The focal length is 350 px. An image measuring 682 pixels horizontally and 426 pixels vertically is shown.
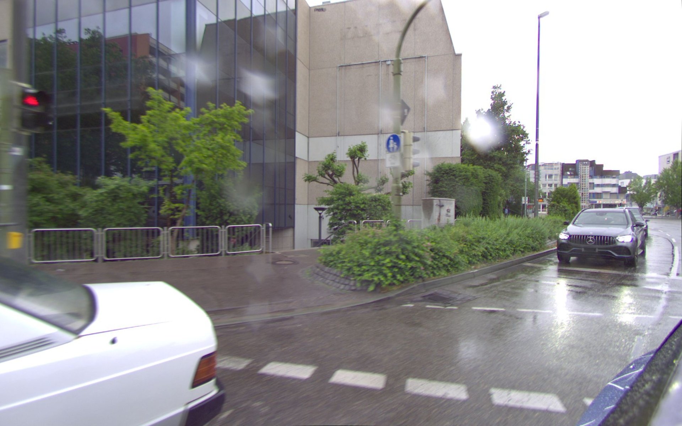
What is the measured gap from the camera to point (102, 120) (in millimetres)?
14782

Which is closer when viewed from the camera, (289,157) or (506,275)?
(506,275)

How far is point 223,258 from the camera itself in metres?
9.43

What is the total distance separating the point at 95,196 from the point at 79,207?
908 millimetres

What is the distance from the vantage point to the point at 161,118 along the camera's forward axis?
9.21m

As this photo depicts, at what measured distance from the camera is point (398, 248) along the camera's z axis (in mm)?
6986

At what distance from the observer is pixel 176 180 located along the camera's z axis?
9.93 meters

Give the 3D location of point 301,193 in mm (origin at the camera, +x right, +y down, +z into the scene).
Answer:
(-2414, -1029, 23923)

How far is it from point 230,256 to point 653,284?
9927 millimetres

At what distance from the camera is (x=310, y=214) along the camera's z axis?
25.2 metres

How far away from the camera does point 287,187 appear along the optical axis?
25690 mm

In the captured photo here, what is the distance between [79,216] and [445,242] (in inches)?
379

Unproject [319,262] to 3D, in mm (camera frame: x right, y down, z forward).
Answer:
(-375, 1136, 7786)

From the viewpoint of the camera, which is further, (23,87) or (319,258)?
(319,258)

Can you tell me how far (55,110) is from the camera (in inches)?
616

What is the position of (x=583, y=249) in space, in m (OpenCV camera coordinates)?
(7.17, 1.14, 10.25)

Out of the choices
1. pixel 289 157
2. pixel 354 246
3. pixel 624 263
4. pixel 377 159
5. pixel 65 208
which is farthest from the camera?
pixel 289 157

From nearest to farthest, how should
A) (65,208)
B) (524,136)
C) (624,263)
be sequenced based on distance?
(65,208) < (624,263) < (524,136)

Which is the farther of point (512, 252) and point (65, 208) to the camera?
point (512, 252)

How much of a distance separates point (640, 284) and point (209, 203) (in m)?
10.7

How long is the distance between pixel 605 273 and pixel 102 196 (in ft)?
41.6

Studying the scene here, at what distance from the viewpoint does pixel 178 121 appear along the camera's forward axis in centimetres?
905

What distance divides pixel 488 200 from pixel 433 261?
16378 millimetres
